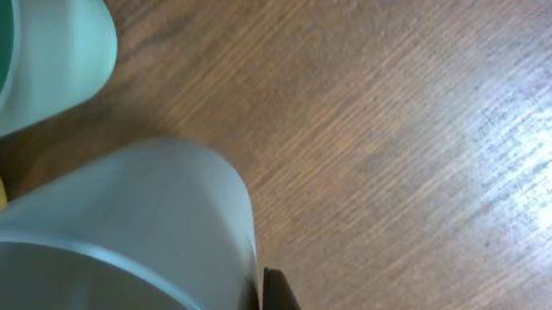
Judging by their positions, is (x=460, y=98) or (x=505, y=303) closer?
(x=460, y=98)

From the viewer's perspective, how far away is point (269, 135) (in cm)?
17.8

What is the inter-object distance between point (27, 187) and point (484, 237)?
0.721 feet

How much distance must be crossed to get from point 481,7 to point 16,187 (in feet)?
0.75

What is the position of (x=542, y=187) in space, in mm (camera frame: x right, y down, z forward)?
(116, 14, 181)

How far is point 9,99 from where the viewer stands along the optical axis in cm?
9.3

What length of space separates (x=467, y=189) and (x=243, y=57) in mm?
115

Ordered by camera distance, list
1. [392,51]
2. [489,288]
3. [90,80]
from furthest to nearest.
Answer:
1. [489,288]
2. [392,51]
3. [90,80]

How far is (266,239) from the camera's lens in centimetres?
18.8

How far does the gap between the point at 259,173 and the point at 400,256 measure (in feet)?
0.25

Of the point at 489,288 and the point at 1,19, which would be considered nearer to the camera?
the point at 1,19

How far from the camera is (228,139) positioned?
0.588 feet

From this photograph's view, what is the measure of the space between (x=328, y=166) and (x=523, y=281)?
4.13 inches

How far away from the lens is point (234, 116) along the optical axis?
177 mm

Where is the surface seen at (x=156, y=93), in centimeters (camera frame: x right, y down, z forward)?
(-5.5, -2.8, 17.5)

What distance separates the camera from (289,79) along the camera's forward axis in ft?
0.57

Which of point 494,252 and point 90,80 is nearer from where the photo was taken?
point 90,80

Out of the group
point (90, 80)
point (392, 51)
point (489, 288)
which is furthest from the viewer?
point (489, 288)

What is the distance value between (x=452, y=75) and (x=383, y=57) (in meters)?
0.03

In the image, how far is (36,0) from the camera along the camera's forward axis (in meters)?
0.10

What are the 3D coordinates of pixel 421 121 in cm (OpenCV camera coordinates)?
(6.3, -1.5, 17.6)

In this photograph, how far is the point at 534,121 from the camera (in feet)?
0.57

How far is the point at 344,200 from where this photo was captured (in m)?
0.18
